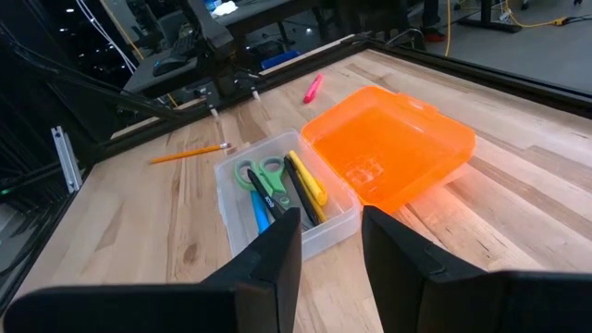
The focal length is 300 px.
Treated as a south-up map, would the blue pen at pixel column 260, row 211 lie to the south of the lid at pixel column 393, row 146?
no
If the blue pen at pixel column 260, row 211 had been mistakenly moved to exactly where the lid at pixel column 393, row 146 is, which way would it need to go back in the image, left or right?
left
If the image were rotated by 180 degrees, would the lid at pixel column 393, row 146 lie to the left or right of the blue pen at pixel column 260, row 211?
left
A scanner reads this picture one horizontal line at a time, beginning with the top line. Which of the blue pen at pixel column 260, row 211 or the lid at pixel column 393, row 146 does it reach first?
the lid
